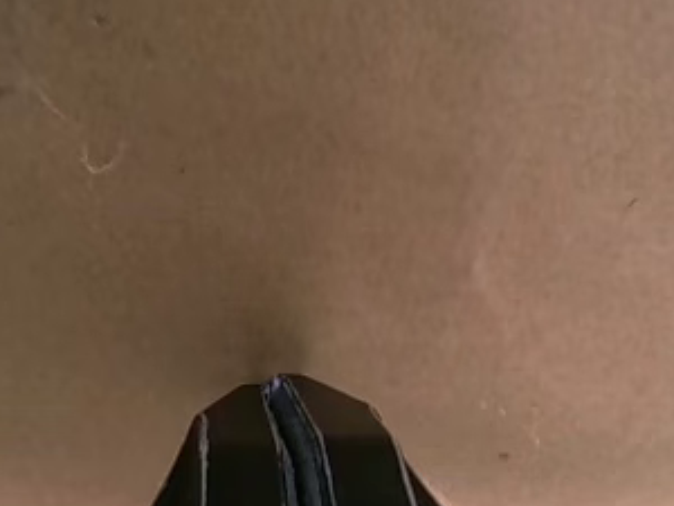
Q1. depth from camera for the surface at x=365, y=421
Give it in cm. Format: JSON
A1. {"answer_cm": 8.0}

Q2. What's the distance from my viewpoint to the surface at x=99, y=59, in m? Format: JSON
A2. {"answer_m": 0.071}

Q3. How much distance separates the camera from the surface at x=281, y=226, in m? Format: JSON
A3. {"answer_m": 0.083}

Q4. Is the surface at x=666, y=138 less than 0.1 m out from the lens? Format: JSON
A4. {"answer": true}

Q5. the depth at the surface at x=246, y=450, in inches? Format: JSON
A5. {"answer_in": 3.0}

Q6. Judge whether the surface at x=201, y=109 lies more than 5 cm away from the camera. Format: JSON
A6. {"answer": true}

